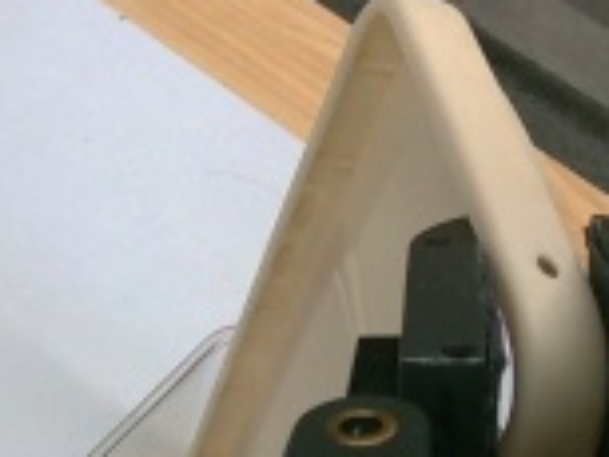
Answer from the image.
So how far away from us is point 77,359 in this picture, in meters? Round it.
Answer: Around 0.27 m.
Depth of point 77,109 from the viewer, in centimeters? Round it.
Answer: Around 34 cm.
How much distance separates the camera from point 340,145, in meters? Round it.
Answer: Around 0.14 m.
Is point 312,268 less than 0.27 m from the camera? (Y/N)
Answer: Y.
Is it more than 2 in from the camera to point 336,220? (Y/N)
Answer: Y.
